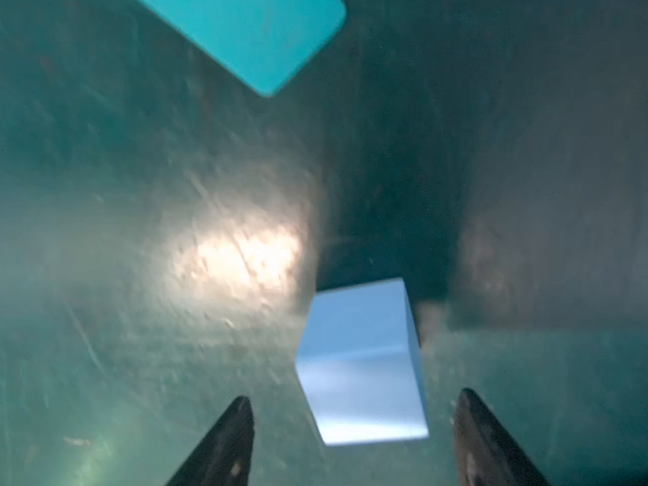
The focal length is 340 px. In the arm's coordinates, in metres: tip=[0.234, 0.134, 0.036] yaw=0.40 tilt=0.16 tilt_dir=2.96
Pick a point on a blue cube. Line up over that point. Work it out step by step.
Blue cube: at (357, 358)
Going straight down, the gripper lands at: (342, 411)
Offset right in the image ≈ 0.003 m
Offset up in the image ≈ 0.018 m
Image right, in the arm's axes = (cos(yaw), sin(yaw)) = (cos(0.40), sin(0.40)) = (0.921, 0.389)
Image up, in the arm's axes = (-sin(yaw), cos(yaw)) = (-0.389, 0.921)
Move = offset right × image right + offset up × image up = 0.003 × (0.921, 0.389) + 0.018 × (-0.389, 0.921) = (-0.004, 0.018) m
Goal = tip + move = (0.234, 0.134) + (-0.004, 0.018) = (0.230, 0.152) m
Length of the move = √((-0.004)² + 0.018²) = 0.018 m
Lined up before moving (within 0.02 m)? 0.018 < 0.02, so yes
